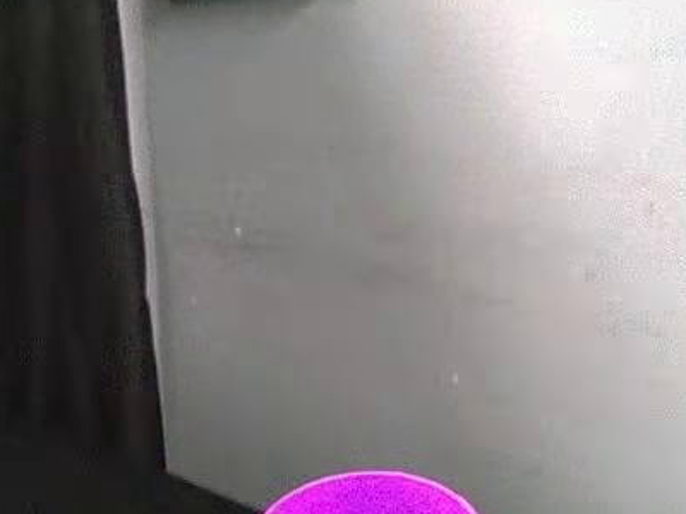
Query: Which one's nearer, the spot at column 532, row 506 or the spot at column 361, row 492?
Result: the spot at column 361, row 492
Query: Which is farther out, the spot at column 297, row 57 or the spot at column 244, row 396?
Result: the spot at column 244, row 396
Query: Find the distance between the spot at column 156, row 334 and the camera.
Result: 99.4 cm
Query: distance camera the spot at column 55, row 101
Result: 83.1 cm
Query: Estimate depth: the spot at column 276, row 254.
Result: 85.0 cm
Query: The spot at column 532, row 506 from the spot at column 156, row 334, distance?
Result: 57.5 cm
Query: Estimate, in the real 3D scene, the distance from the spot at column 297, row 57 to the spot at column 276, row 254.
Result: 23.5 cm
Query: How far is it from the spot at column 55, row 101 over to the spot at column 244, row 396?
Result: 45.2 cm
